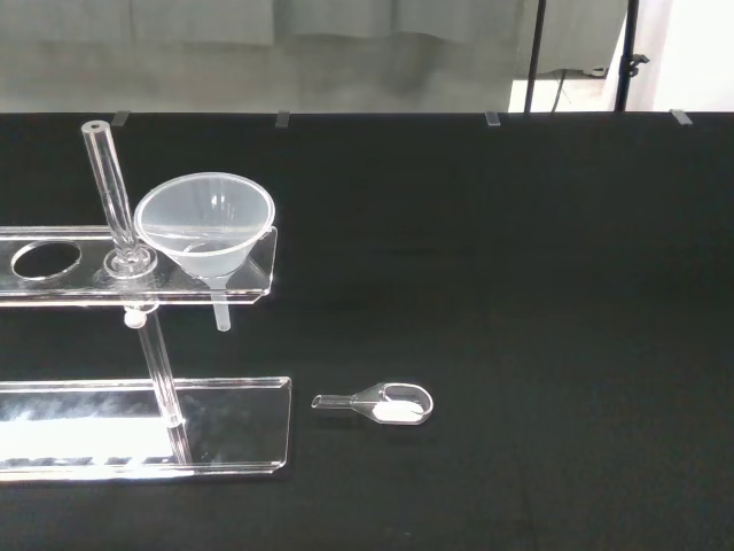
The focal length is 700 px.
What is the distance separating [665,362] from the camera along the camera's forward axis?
674mm

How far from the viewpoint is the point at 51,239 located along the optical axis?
500 mm

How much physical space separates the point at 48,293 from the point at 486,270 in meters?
0.462

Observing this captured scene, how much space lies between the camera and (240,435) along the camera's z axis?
0.598 meters

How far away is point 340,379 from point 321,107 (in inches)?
27.31

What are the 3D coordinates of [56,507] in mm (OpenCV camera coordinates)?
(-241, 178, 545)

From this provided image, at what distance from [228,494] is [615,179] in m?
0.640

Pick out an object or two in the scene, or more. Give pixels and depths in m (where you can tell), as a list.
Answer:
- funnel (207, 224): 0.499 m
- little clear scoop (383, 401)

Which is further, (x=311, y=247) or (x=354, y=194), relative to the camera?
(x=354, y=194)

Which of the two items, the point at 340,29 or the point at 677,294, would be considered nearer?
the point at 677,294

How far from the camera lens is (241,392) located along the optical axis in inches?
24.95

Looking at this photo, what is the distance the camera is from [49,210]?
846 mm

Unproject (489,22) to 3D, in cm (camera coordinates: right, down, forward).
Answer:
(19.3, -41.2, 114.3)

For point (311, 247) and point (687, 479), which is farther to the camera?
point (311, 247)

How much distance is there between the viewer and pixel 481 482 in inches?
22.37

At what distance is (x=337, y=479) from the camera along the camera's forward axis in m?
0.568

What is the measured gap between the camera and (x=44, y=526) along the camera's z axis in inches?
20.96

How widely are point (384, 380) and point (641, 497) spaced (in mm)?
234
